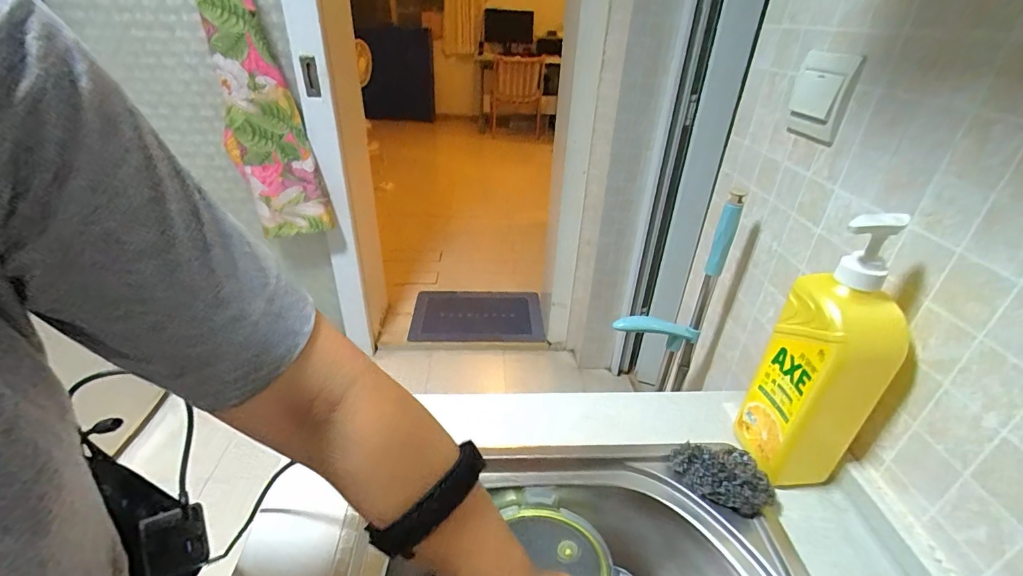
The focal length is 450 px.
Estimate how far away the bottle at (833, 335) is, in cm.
44.4
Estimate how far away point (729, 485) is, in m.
0.447
